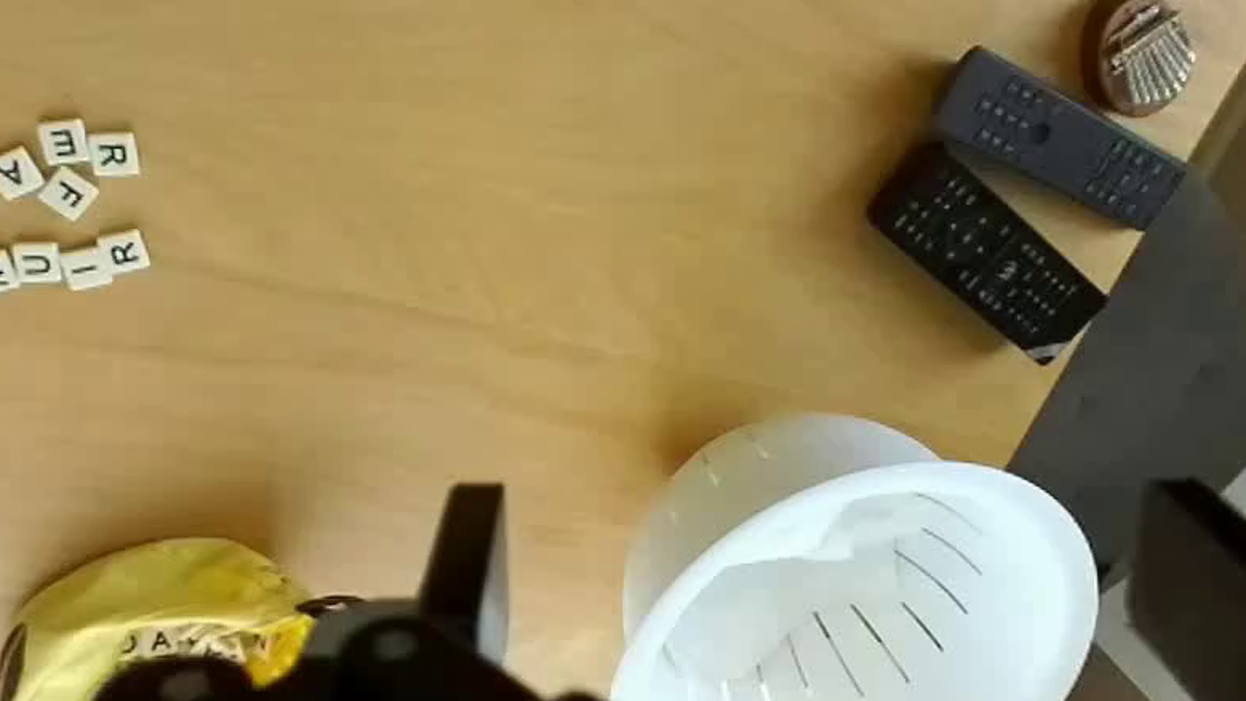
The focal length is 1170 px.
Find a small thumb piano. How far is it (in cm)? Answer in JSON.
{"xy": [1141, 55], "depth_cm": 59.7}
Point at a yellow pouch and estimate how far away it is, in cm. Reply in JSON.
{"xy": [128, 581], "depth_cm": 60.9}
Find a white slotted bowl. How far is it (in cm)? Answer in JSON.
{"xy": [949, 692], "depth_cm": 67.3}
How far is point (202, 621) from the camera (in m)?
0.591
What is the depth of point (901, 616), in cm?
69.3
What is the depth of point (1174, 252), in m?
1.626
